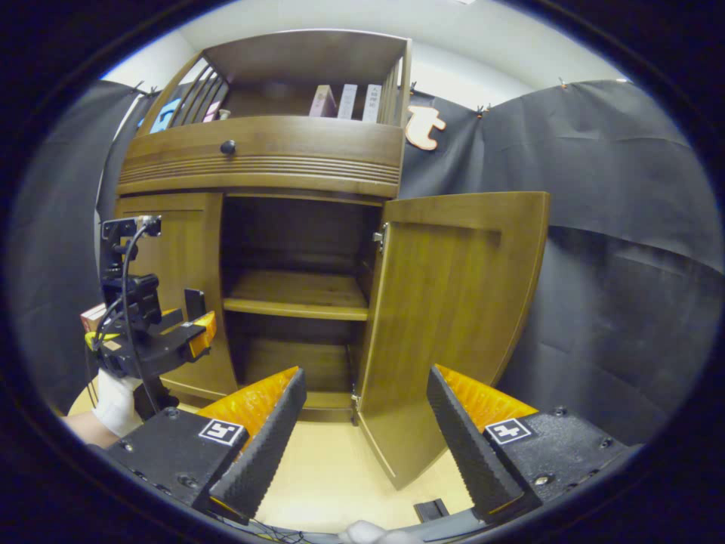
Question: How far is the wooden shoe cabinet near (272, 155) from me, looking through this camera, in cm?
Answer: Roughly 32.6 cm from the viewpoint.

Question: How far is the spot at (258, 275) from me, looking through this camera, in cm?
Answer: Roughly 59.8 cm from the viewpoint.

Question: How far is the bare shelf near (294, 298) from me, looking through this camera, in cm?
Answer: Roughly 47.0 cm from the viewpoint.

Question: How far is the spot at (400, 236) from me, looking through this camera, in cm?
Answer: Roughly 32.6 cm from the viewpoint.

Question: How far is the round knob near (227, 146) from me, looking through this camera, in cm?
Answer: Roughly 29.5 cm from the viewpoint.

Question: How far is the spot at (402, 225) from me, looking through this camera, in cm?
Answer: Roughly 32.2 cm from the viewpoint.

